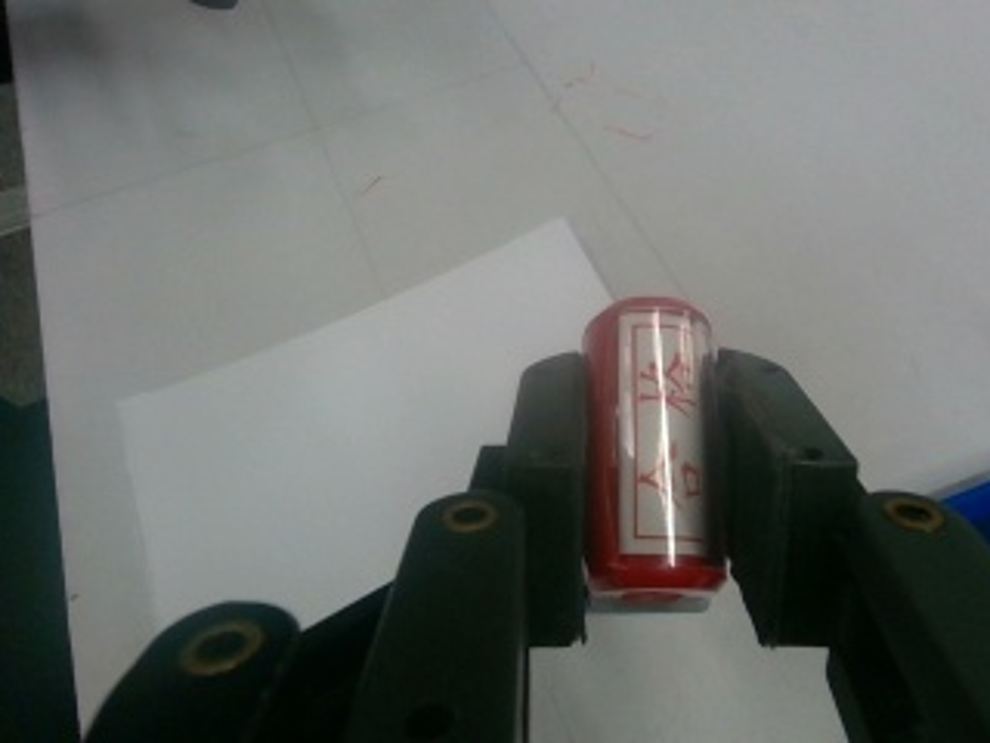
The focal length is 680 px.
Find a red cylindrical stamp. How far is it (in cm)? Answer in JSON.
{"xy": [648, 348], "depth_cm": 9.6}
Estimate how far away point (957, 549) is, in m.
0.064
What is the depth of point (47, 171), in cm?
25.5
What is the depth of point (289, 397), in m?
0.206
